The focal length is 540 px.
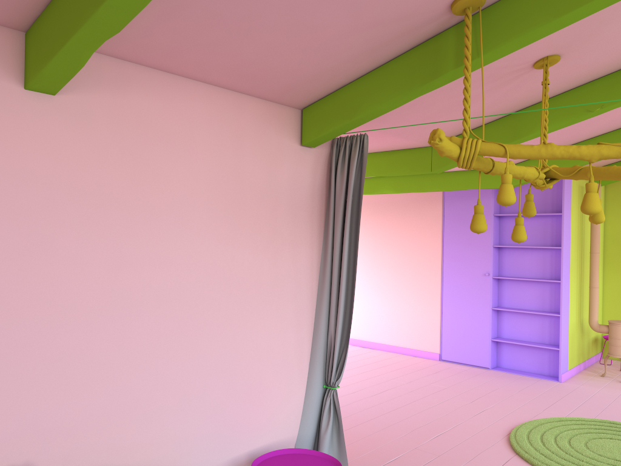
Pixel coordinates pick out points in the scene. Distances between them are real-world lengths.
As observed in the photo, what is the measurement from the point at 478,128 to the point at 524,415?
323 centimetres

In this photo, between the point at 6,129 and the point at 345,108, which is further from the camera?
the point at 345,108

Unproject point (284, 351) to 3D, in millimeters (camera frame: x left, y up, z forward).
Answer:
(195, -849, 4064)

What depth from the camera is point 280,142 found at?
3992 millimetres

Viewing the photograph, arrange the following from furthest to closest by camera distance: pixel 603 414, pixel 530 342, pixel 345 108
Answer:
1. pixel 530 342
2. pixel 603 414
3. pixel 345 108

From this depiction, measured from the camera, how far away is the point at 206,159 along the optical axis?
11.4 ft

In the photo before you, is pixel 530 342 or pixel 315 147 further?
pixel 530 342

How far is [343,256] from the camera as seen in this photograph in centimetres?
418

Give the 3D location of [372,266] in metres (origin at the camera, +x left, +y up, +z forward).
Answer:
(-1.09, -0.48, 9.57)

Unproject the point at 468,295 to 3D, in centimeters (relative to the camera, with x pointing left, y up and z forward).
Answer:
(-245, -88, 834)

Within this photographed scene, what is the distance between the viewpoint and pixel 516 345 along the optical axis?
809 cm

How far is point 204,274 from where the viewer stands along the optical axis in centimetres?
349

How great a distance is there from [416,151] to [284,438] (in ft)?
10.7

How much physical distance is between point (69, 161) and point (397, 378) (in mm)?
5815

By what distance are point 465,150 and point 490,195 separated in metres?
5.44

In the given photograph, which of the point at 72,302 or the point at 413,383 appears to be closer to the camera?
the point at 72,302

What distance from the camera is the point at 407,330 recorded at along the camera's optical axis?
9.07m

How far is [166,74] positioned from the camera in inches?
128

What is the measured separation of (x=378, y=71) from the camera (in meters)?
3.67

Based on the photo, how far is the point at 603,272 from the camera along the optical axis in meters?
9.08

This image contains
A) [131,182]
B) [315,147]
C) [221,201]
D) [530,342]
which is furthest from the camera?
[530,342]

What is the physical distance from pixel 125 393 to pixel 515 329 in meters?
6.54

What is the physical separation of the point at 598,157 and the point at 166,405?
2.83m
